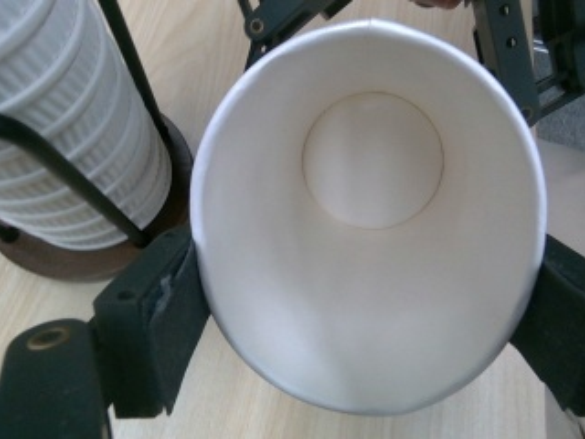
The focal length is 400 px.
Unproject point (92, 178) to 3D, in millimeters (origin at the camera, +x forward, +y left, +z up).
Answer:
(148, 73, 15)

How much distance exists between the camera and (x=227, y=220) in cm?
9.3

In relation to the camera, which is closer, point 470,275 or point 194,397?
point 470,275

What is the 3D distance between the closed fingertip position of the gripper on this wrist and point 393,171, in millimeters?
44

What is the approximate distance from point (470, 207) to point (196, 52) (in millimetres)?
223

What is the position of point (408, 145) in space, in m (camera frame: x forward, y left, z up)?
(0.135, -0.040, 0.026)

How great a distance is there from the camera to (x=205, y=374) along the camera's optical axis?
0.645ft

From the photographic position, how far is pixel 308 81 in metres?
0.089

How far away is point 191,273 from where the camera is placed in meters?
0.083

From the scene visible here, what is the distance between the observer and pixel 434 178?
5.43 inches

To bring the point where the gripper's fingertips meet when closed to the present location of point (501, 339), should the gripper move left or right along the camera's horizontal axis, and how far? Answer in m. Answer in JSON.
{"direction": "right", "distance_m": 0.029}

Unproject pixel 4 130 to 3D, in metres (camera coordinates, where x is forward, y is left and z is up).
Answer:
(0.102, 0.072, 0.022)

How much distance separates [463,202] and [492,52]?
0.208 ft

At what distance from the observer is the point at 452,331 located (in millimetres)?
89

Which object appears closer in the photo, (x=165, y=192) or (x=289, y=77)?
(x=289, y=77)

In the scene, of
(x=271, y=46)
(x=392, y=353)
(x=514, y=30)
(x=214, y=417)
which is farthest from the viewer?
(x=214, y=417)

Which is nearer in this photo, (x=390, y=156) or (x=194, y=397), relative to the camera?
(x=390, y=156)

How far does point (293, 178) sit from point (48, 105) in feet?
0.247

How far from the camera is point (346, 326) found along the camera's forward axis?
9.9 centimetres

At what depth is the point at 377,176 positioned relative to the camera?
145 mm

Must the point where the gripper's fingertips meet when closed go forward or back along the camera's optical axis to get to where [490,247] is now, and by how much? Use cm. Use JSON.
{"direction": "back", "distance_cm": 2.3}

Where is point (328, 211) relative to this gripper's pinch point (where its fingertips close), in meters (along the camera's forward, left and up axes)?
(0.041, 0.001, 0.011)

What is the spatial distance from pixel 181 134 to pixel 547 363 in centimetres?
20.3

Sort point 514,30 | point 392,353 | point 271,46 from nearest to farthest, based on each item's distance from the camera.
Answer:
point 392,353 < point 514,30 < point 271,46

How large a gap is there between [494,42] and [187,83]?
18.4 centimetres

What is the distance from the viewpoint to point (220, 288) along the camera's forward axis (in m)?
0.089

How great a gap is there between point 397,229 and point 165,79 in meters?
0.185
